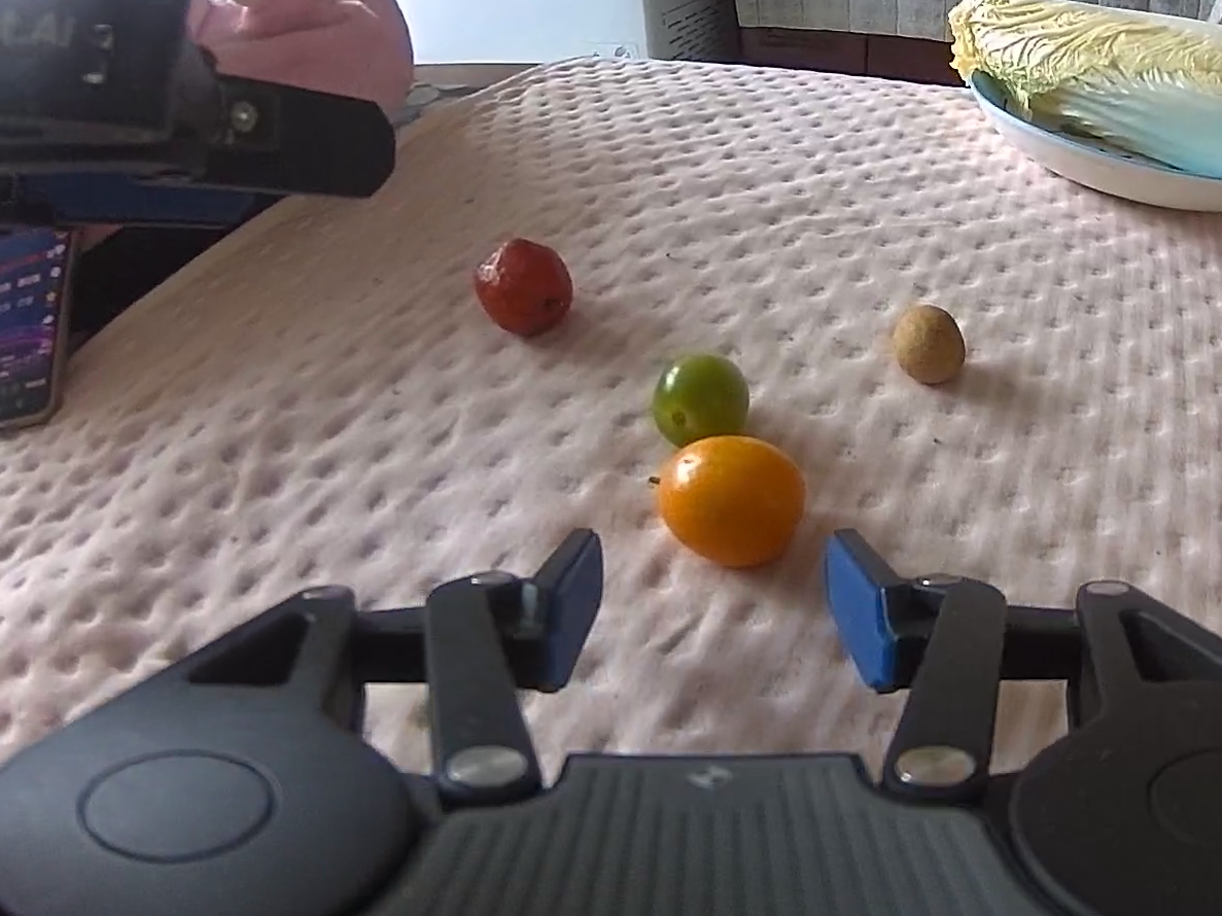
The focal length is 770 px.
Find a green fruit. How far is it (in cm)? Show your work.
Pixel: (699, 399)
Edges: (649, 409), (748, 386)
Size in pixels = sqrt((748 - 649)**2 + (409 - 386)**2) = 102 px
Actual size ~ 2.8 cm
Depth = focal length * actual size / size in pixels = 770 * 2.8 / 102 = 21.1 cm
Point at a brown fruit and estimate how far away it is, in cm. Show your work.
Pixel: (929, 343)
Edges: (929, 305), (929, 386)
Size in pixels = 386 - 305 = 81 px
Actual size ~ 2.5 cm
Depth = focal length * actual size / size in pixels = 770 * 2.5 / 81 = 23.8 cm
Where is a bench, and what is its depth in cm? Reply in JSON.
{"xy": [1062, 263], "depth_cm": 28.4}
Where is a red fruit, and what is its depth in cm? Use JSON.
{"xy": [524, 286], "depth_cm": 25.3}
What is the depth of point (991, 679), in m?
0.07
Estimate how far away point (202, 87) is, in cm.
7.7
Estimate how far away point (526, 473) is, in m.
0.21
